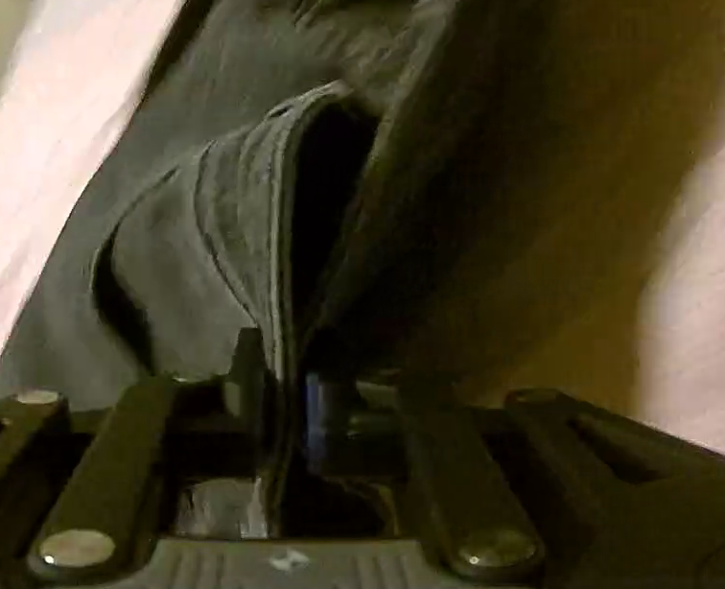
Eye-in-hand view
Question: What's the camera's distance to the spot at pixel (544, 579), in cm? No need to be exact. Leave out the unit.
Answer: 7

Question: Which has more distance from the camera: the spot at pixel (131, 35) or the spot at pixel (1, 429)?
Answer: spot at pixel (131, 35)

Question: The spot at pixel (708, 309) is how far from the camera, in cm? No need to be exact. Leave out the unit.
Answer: 15

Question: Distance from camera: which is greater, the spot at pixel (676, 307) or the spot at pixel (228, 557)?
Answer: spot at pixel (676, 307)

